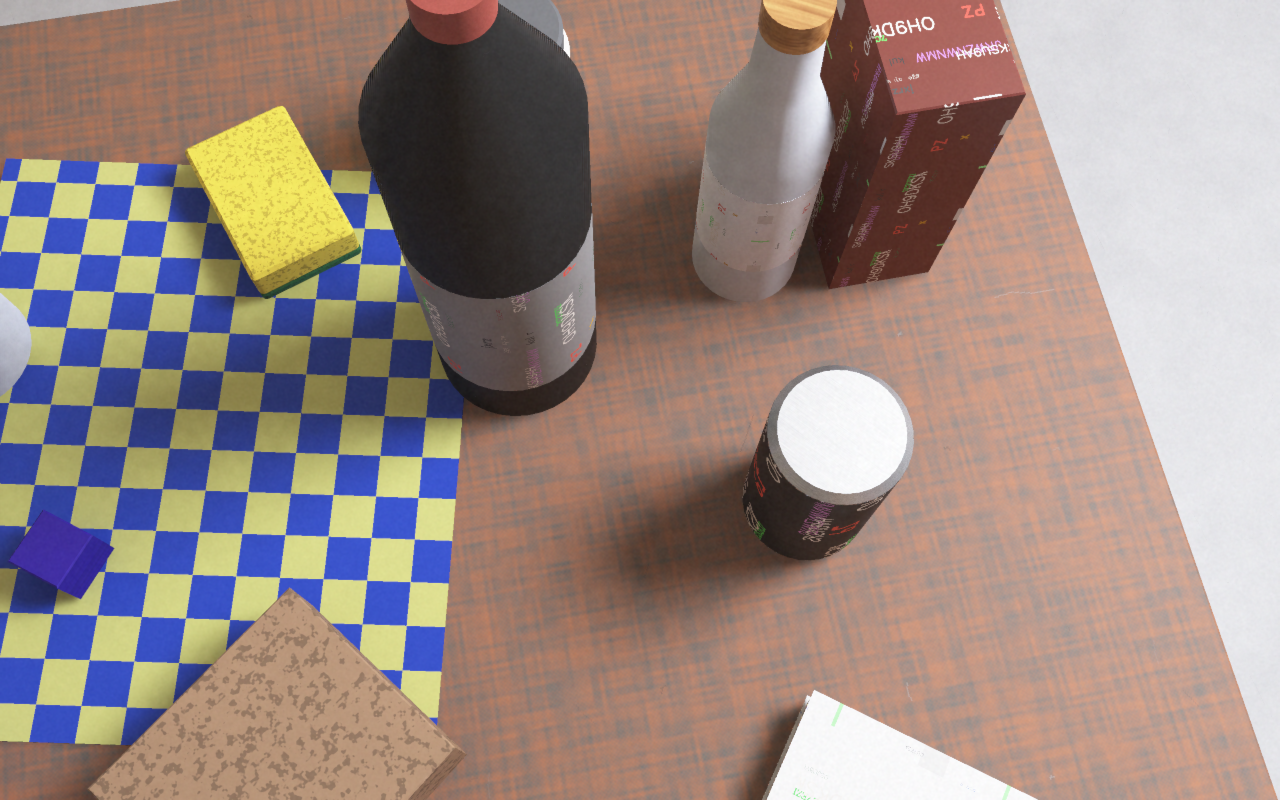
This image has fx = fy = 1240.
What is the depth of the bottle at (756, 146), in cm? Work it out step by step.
Physical span ≈ 5.7 cm
Edges: (706, 140), (828, 156)
Apparent span = √((828 - 706)² + (156 - 140)²) = 123 px
Distance = focal length · physical span / apparent span = 1240 · 5.7 / 123 = 57.5 cm
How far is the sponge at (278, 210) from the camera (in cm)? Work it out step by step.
Physical span ≈ 9.9 cm
Edges: (234, 126), (313, 276)
Apparent span = √((313 - 234)² + (276 - 126)²) = 170 px
Distance = focal length · physical span / apparent span = 1240 · 9.9 / 170 = 72.2 cm
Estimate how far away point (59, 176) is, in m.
0.723
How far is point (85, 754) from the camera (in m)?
0.616
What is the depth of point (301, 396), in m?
0.680
